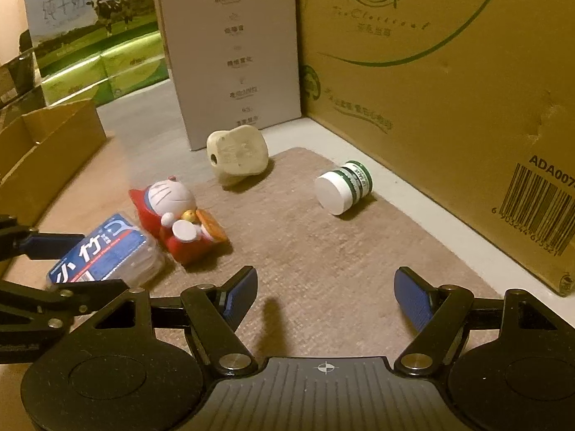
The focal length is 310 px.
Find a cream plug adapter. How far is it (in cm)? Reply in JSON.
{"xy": [236, 154], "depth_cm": 24.2}
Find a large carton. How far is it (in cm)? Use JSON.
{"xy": [471, 56], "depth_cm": 15.3}
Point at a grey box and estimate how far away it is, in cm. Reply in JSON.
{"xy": [230, 52], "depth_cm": 26.1}
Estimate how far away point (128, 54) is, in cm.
42.7
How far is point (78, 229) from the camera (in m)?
0.216
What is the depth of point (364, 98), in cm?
25.0
